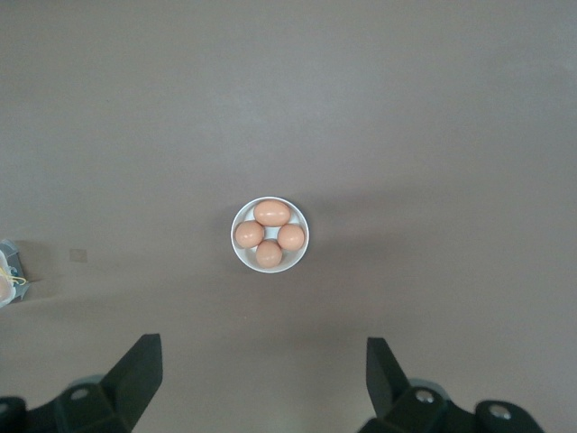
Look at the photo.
[request] If we only count the gripper's forward direction, how far is the white bowl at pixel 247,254 from the fingertips?
[reply] 0.382 m
[request] Estimate how far the white bowl sits to the left or right of the gripper tips.
[reply] left: 0.053 m
[request] Would the hand remain short of the brown egg at pixel 269,254 following a 0.17 m forward move along its axis?
[reply] yep
